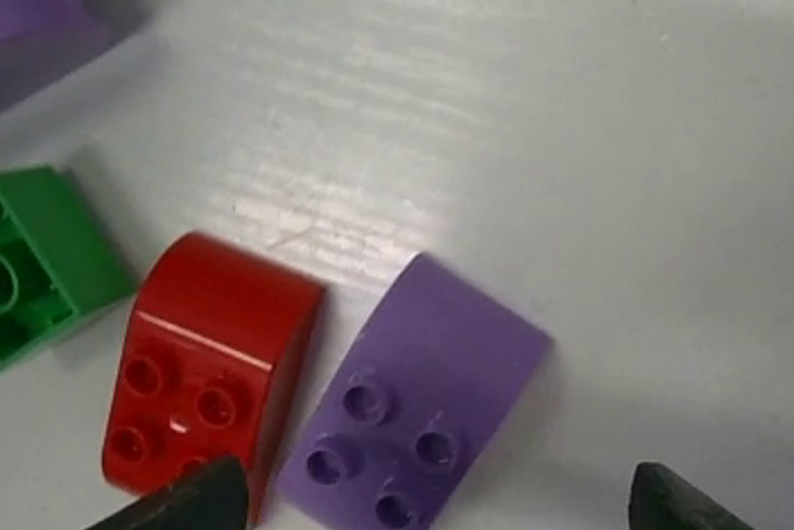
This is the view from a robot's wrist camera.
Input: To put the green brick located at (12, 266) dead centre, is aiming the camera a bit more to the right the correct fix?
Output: no
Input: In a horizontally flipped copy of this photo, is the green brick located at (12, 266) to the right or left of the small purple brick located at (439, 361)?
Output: right
